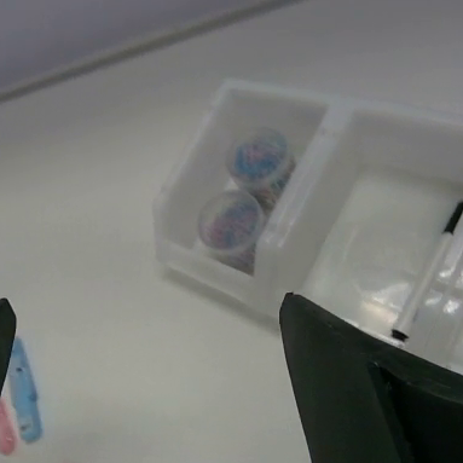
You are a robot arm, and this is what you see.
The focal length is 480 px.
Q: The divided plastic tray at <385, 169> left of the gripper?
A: no
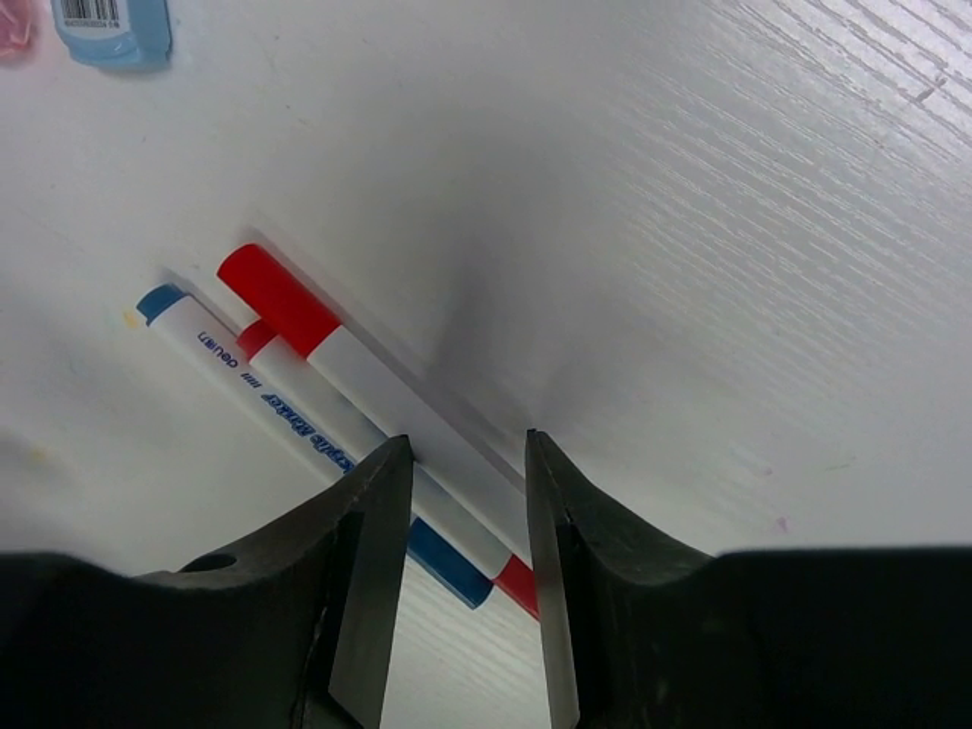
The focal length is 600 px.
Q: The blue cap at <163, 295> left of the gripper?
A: yes
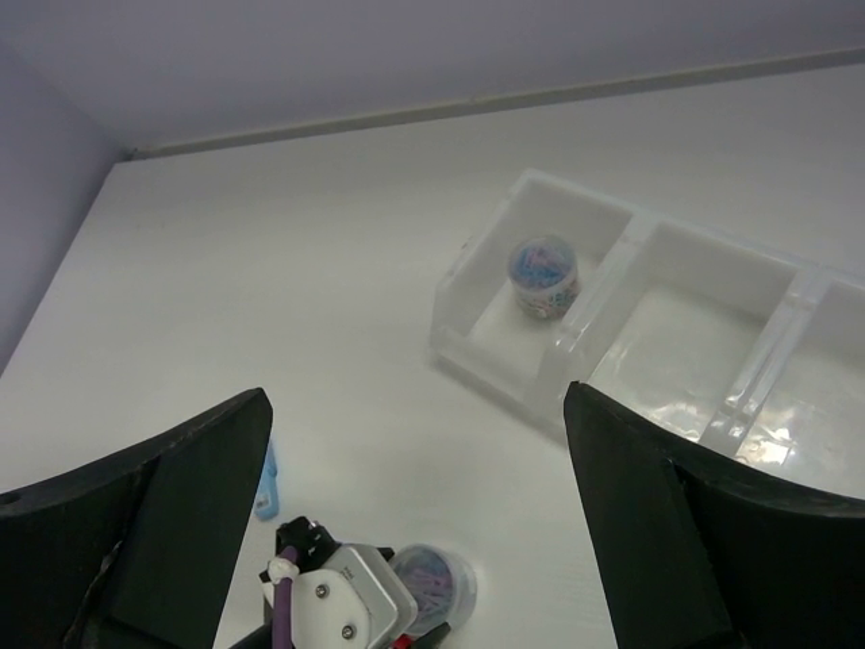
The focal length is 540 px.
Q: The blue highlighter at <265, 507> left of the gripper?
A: yes
